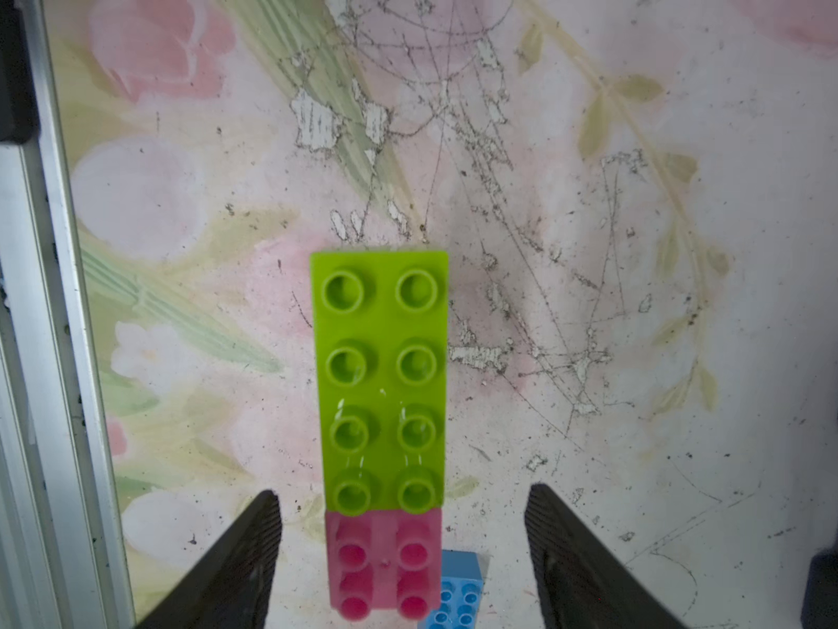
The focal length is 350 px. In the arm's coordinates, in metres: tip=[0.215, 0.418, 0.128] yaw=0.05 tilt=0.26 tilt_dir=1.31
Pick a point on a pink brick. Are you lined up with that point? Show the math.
Pink brick: at (385, 555)
Where the gripper would land: (402, 508)
Gap right in the image ≈ -0.005 m
Gap up in the image ≈ -0.012 m
Image right, in the arm's axes = (cos(yaw), sin(yaw)) = (cos(0.05), sin(0.05)) = (0.999, 0.050)
Image up, in the arm's axes = (-sin(yaw), cos(yaw)) = (-0.050, 0.999)
Move = gap right × image right + gap up × image up = -0.005 × (0.999, 0.050) + (-0.012) × (-0.050, 0.999) = (-0.004, -0.012) m
Target = tip + move = (0.215, 0.418) + (-0.004, -0.012) = (0.211, 0.406) m
Length of the move = √((-0.004)² + (-0.012)²) = 0.013 m
Lined up (within 0.02 m)? 0.013 < 0.02, so yes
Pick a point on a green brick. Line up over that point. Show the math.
Green brick: at (378, 291)
Where the gripper would land: (402, 508)
Gap right in the image ≈ -0.006 m
Gap up in the image ≈ 0.056 m
Image right, in the arm's axes = (cos(yaw), sin(yaw)) = (cos(0.05), sin(0.05)) = (0.999, 0.050)
Image up, in the arm's axes = (-sin(yaw), cos(yaw)) = (-0.050, 0.999)
Move = gap right × image right + gap up × image up = -0.006 × (0.999, 0.050) + 0.056 × (-0.050, 0.999) = (-0.009, 0.056) m
Target = tip + move = (0.215, 0.418) + (-0.009, 0.056) = (0.206, 0.474) m
Length of the move = √((-0.009)² + 0.056²) = 0.057 m
Already lined up (within 0.02 m)? 0.057 ≥ 0.02, so no
